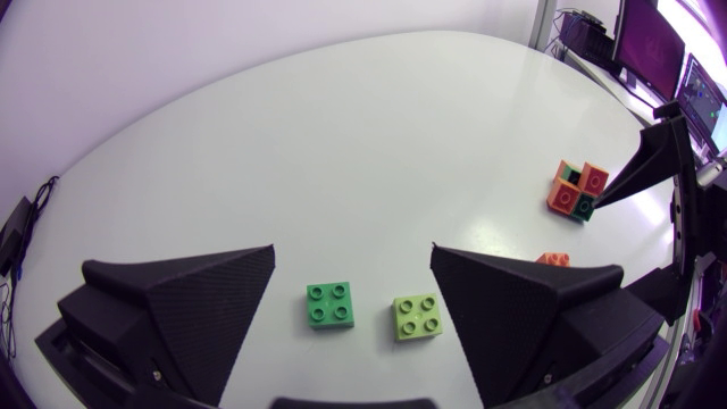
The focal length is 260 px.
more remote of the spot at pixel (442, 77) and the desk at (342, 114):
the spot at pixel (442, 77)
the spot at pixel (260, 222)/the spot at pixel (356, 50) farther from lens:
the spot at pixel (356, 50)
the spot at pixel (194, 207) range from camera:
24.7cm
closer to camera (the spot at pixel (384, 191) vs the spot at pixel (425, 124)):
the spot at pixel (384, 191)
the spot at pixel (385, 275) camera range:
19.9cm
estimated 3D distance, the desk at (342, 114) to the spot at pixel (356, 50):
27.1cm
